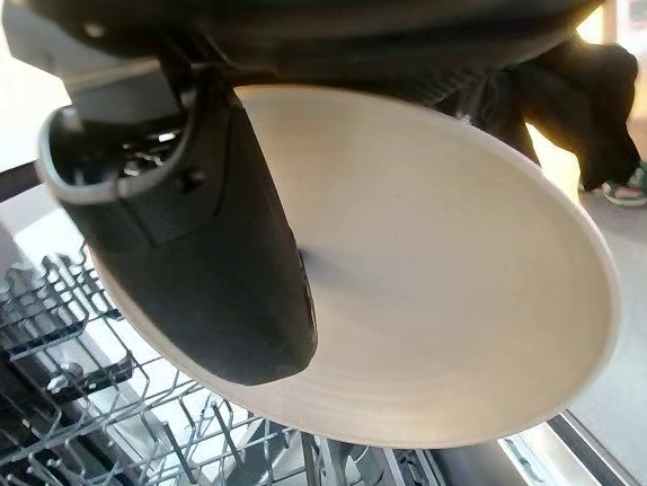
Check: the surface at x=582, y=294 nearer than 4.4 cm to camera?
no
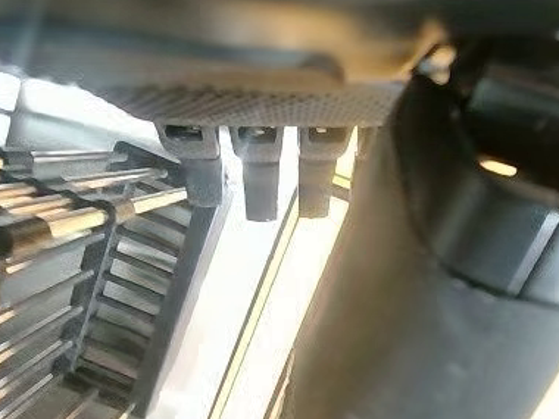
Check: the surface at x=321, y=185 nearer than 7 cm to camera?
no
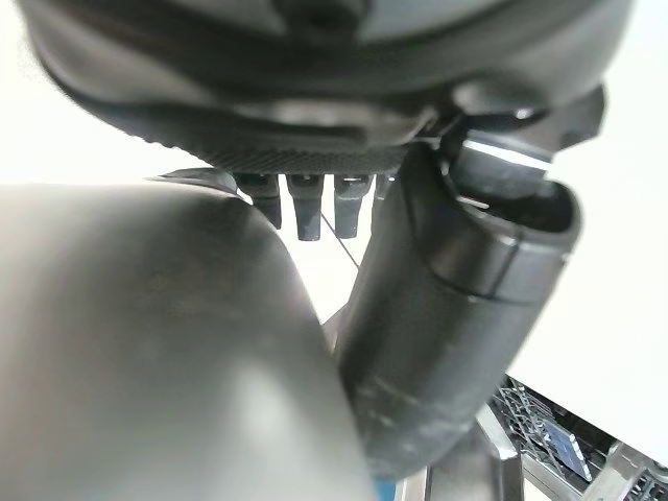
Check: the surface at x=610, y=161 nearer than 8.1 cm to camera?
no
